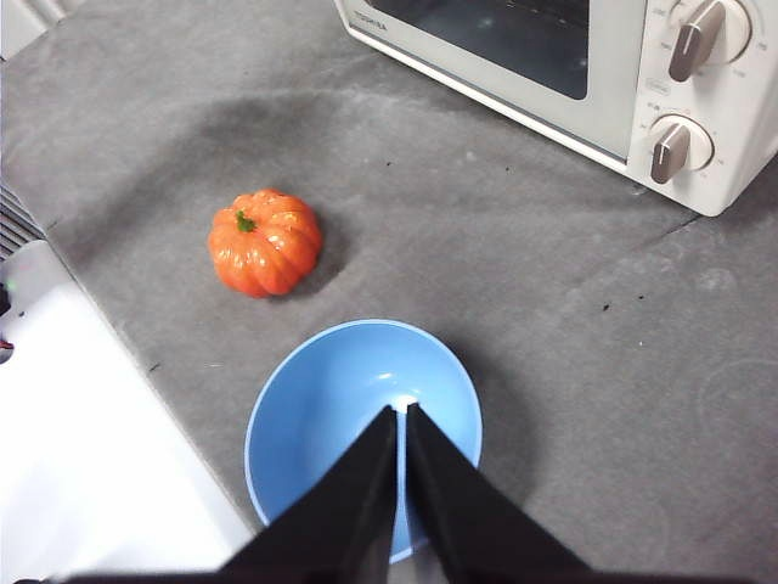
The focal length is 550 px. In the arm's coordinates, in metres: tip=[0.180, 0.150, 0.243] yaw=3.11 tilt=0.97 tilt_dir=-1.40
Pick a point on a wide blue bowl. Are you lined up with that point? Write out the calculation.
Wide blue bowl: at (360, 365)
Where the gripper would land, going straight down: (510, 557)
Error right in the image ~ -0.083 m
Error up in the image ~ 0.111 m
Image right, in the arm's axes = (cos(yaw), sin(yaw)) = (cos(3.11), sin(3.11)) = (-1.000, 0.032)
Image up, in the arm's axes = (-sin(yaw), cos(yaw)) = (-0.032, -1.000)
Move = error right * image right + error up * image up = -0.083 * (-1.000, 0.032) + 0.111 * (-0.032, -1.000) = (0.079, -0.114) m
Goal = tip + move = (0.180, 0.150) + (0.079, -0.114) = (0.259, 0.036) m
Length of the move = sqrt(0.079**2 + (-0.114)**2) = 0.139 m
Lined up (within 0.02 m)? 0.139 >= 0.02, so no
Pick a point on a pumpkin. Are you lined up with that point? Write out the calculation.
Pumpkin: at (265, 237)
Where the gripper would land, going straight down: (510, 557)
Error right in the image ~ -0.144 m
Error up in the image ~ 0.202 m
Image right, in the arm's axes = (cos(yaw), sin(yaw)) = (cos(3.11), sin(3.11)) = (-1.000, 0.032)
Image up, in the arm's axes = (-sin(yaw), cos(yaw)) = (-0.032, -1.000)
Move = error right * image right + error up * image up = -0.144 * (-1.000, 0.032) + 0.202 * (-0.032, -1.000) = (0.138, -0.207) m
Goal = tip + move = (0.180, 0.150) + (0.138, -0.207) = (0.318, -0.057) m
Length of the move = sqrt(0.138**2 + (-0.207)**2) = 0.249 m
Lined up (within 0.02 m)? 0.249 >= 0.02, so no
